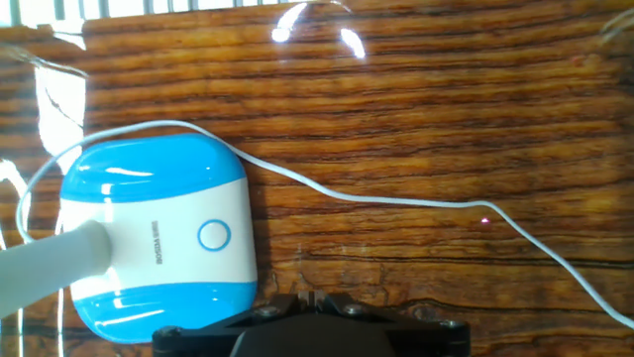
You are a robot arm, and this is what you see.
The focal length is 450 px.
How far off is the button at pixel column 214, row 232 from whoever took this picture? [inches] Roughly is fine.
14 inches

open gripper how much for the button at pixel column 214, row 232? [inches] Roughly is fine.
1 inch

